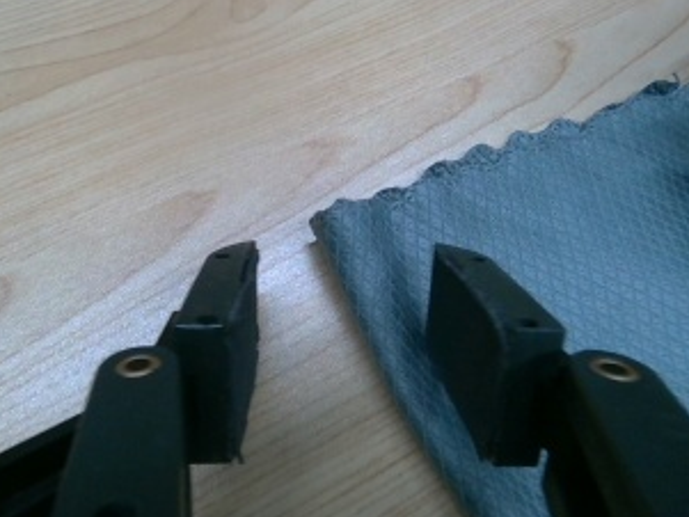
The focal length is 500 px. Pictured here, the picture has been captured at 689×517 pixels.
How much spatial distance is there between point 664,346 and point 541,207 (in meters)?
0.043

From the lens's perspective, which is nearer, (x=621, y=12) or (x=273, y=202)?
(x=273, y=202)

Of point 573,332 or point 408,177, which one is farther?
point 408,177

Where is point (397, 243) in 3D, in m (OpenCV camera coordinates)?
(0.010, -0.003, 0.103)

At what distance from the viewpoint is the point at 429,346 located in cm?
9.4

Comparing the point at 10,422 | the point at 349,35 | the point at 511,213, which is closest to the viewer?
the point at 10,422

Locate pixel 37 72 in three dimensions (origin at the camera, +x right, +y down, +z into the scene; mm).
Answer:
(-87, -53, 132)

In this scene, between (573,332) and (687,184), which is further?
(687,184)

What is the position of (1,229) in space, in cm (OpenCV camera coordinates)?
(-8.3, -0.7, 11.2)

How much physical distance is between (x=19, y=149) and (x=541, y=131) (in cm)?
13.9

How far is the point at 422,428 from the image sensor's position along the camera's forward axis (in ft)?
0.317

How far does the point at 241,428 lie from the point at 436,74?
114 mm

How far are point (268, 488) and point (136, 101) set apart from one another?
0.342ft

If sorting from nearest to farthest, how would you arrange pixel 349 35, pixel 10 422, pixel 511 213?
1. pixel 10 422
2. pixel 511 213
3. pixel 349 35

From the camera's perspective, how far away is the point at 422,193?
11.0 centimetres

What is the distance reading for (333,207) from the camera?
113 millimetres

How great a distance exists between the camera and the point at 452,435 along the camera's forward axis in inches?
3.58

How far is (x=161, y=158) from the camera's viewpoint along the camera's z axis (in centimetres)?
12.5

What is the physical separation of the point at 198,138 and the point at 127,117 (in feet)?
0.068

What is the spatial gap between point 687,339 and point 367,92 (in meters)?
0.095

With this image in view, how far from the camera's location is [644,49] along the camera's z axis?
15.9 cm

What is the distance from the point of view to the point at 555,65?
15.2 centimetres

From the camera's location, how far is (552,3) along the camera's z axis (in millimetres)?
164
